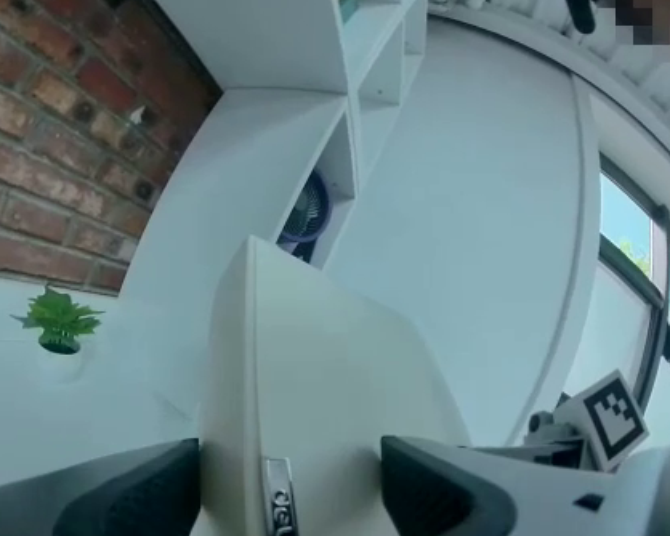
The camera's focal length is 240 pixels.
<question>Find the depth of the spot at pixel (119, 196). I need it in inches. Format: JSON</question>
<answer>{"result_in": 13.2}</answer>
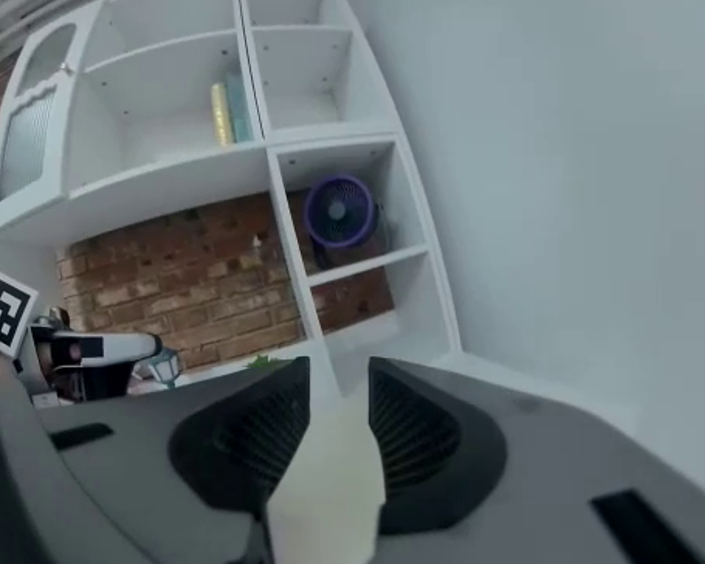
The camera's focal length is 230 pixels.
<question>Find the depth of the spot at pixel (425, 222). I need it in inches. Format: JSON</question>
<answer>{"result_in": 18.4}</answer>
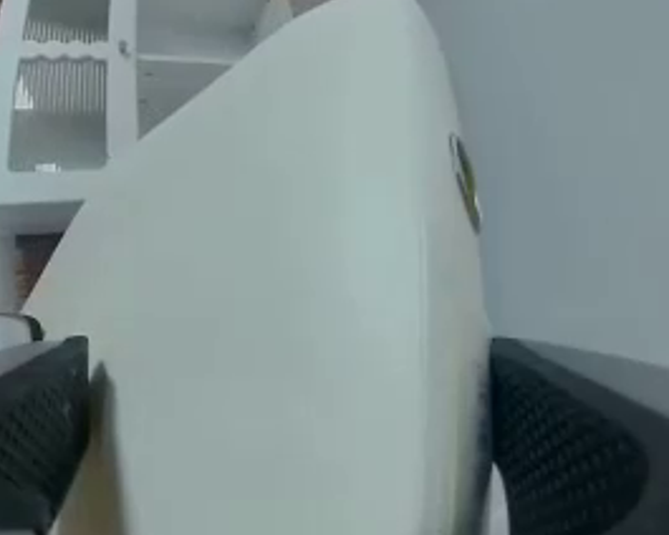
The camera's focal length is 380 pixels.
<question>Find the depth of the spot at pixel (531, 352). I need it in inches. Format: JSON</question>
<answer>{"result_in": 3.1}</answer>
